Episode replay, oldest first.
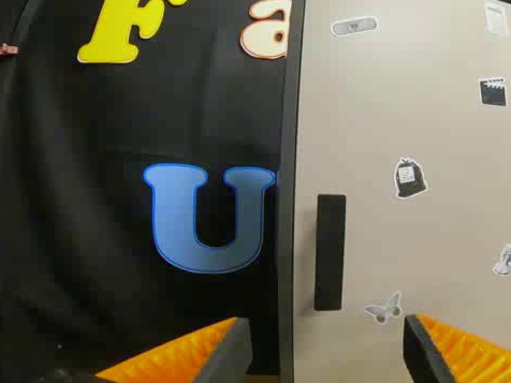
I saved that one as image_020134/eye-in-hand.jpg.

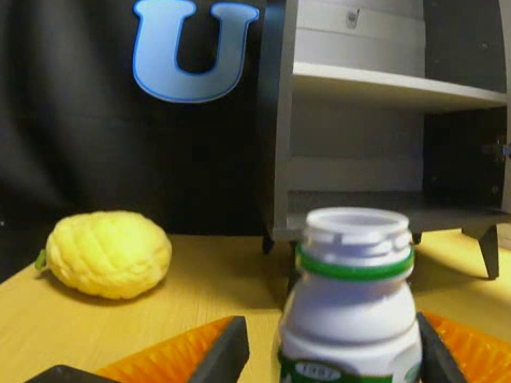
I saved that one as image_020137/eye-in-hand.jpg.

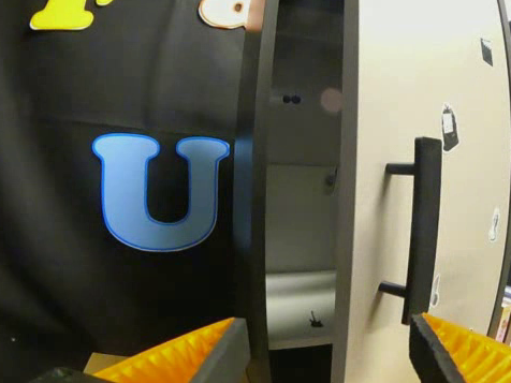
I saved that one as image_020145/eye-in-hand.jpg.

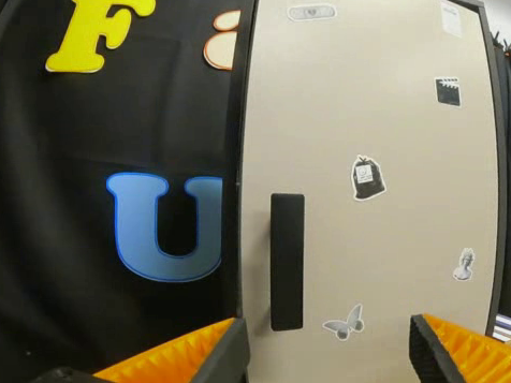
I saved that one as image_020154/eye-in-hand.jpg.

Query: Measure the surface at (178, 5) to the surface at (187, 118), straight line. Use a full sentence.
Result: In the real scene, the surface at (178, 5) and the surface at (187, 118) are separated by 405 mm, point to point.
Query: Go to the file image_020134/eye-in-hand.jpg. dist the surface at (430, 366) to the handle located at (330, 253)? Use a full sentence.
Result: Going straight from the surface at (430, 366) to the handle located at (330, 253) covers 252 mm.
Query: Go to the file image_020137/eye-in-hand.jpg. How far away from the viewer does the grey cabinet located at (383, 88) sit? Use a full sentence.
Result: Looking through the camera, the grey cabinet located at (383, 88) is about 398 mm away.
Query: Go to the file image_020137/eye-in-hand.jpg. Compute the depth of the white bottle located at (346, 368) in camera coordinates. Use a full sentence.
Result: The white bottle located at (346, 368) has a depth from the camera of 97 mm.
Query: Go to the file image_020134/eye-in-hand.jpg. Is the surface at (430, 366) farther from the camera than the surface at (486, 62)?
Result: no
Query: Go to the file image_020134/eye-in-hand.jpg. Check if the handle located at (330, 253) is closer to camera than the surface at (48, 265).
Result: yes
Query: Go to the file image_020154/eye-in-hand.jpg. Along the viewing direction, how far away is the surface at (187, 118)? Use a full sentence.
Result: From the look of it, the surface at (187, 118) is 855 mm from the camera.
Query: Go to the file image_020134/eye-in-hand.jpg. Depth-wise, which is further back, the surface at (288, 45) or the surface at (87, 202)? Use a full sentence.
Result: Of the surface at (288, 45) and the surface at (87, 202), the camera is farther from the surface at (87, 202).
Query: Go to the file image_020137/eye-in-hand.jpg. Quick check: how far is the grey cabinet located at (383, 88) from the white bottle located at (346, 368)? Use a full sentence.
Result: The grey cabinet located at (383, 88) and the white bottle located at (346, 368) sit about 395 mm from each other.
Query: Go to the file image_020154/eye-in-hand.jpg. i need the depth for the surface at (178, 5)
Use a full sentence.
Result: The camera depth at the surface at (178, 5) is 864 mm.
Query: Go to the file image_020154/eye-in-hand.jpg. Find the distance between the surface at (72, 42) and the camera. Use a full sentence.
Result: Seen from the camera, the surface at (72, 42) lies at a depth of 790 mm.
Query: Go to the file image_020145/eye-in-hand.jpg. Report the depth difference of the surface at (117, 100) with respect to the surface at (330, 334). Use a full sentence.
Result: From the viewpoint, the surface at (117, 100) is farther than the surface at (330, 334) by approximately 330 mm.
